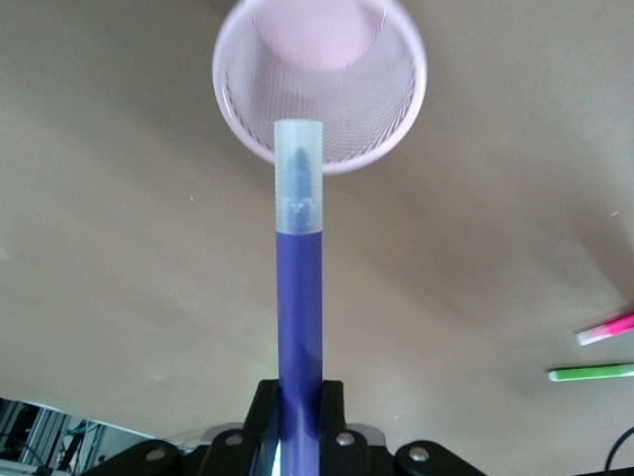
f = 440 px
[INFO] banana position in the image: not in the image
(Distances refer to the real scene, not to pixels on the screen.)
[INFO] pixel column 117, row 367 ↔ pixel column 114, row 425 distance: 26 centimeters
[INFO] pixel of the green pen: column 597, row 372
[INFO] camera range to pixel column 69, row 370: 61 centimeters
